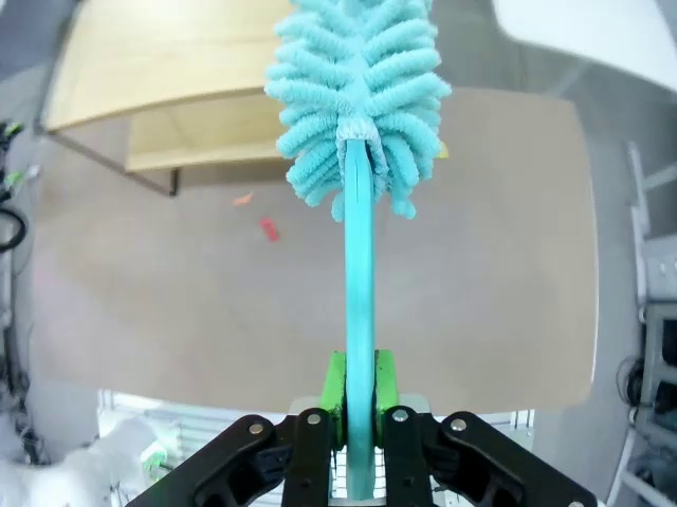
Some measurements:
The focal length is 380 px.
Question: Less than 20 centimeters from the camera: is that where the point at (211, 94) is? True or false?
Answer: false

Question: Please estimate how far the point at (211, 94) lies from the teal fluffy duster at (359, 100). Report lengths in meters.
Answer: ~0.255 meters

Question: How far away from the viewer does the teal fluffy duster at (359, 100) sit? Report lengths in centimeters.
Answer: ~11.6 centimeters

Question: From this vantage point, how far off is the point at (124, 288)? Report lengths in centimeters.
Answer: ~66.4 centimeters

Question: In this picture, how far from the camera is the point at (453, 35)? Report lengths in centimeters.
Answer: ~155.1 centimeters

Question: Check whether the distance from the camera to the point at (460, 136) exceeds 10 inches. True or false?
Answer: true

